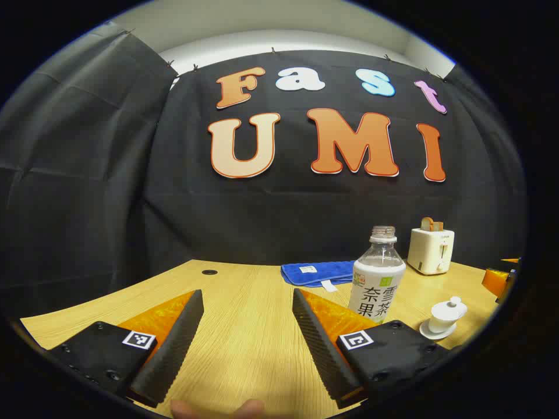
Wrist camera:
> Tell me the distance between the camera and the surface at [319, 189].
70.8 cm
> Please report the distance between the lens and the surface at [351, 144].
69.2 cm
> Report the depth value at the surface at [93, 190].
47.3 cm
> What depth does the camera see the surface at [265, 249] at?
71.7 cm
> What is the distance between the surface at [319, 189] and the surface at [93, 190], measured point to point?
94.2 cm
